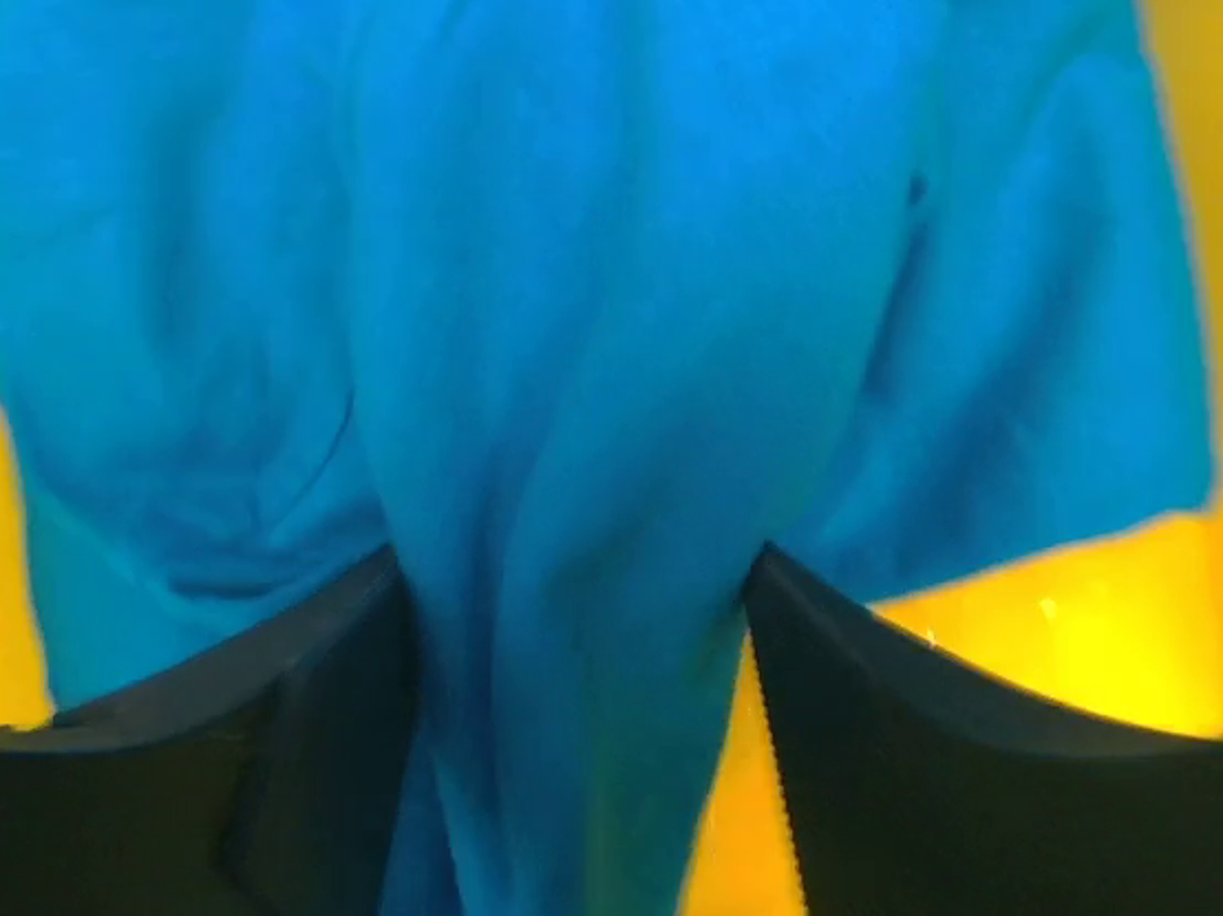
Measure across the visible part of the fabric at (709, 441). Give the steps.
Physical size ≈ 18.9 cm
Endpoints: (16, 441), (1208, 441)
Apparent size = 1208 - 16 = 1192 px
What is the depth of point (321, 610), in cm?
10.6
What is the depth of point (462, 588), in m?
0.122
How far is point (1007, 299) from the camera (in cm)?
13.5
